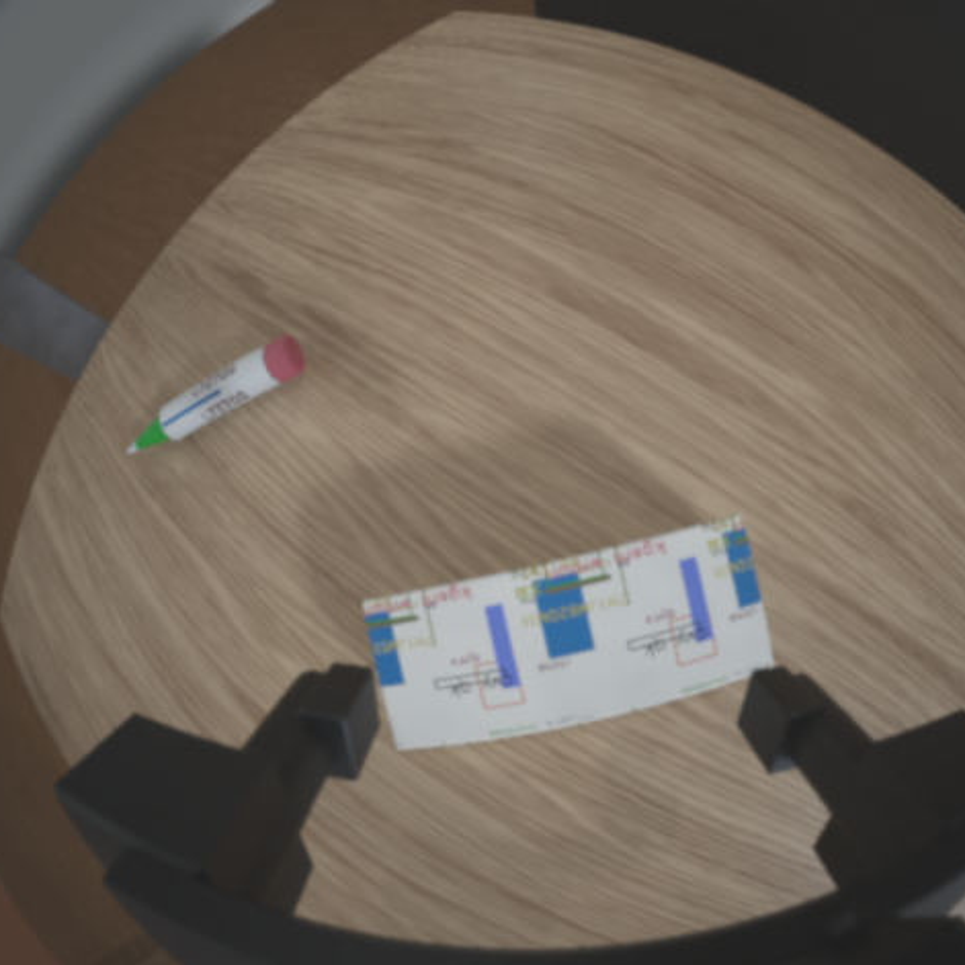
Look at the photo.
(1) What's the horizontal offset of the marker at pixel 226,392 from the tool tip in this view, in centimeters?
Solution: Left 13.6cm.
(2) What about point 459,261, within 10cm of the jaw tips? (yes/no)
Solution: No.
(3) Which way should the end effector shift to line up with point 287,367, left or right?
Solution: Left.
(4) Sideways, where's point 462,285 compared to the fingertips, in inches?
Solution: Left 1.3in.
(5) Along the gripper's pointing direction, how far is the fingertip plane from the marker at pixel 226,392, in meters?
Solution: 0.106m.
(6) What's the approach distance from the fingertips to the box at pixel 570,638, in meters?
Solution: 0.046m.
